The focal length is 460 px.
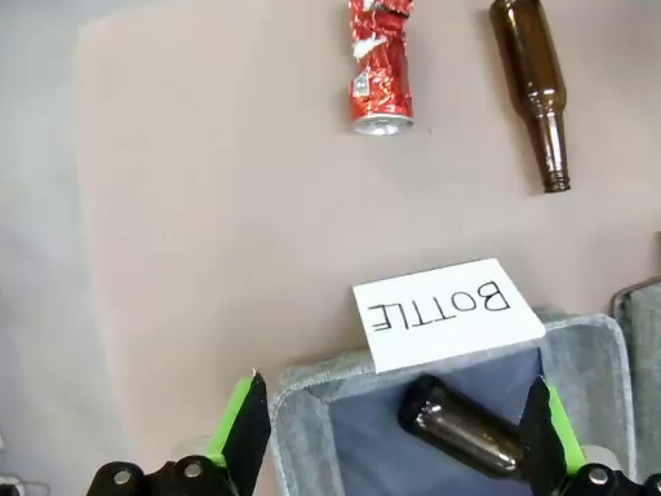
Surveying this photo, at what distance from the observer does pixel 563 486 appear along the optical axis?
0.094m

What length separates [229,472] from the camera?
106mm

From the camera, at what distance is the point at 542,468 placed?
0.365ft

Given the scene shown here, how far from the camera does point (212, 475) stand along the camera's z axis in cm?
9.6

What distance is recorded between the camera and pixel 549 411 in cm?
11.7

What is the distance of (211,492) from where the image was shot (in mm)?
91

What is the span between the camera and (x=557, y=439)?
107mm
